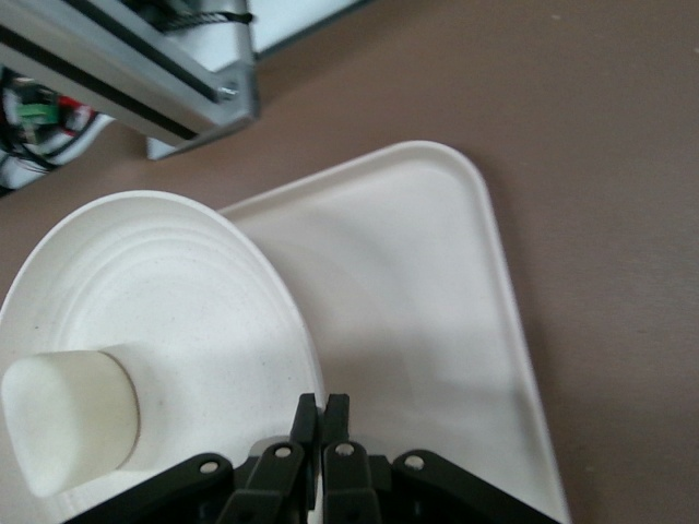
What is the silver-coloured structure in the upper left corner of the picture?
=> A metal frame
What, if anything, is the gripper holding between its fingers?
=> The gripper is not holding anything between its fingers.
Quick one: depth of the bun near (71,419)?
=> Approx. 16.1 cm.
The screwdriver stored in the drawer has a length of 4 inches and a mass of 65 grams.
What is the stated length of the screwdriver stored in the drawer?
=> The stated length of the screwdriver is 4 inches.
the depth at the plate near (165,274)?
=> Approx. 18.2 cm.
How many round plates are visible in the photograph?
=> One round plate
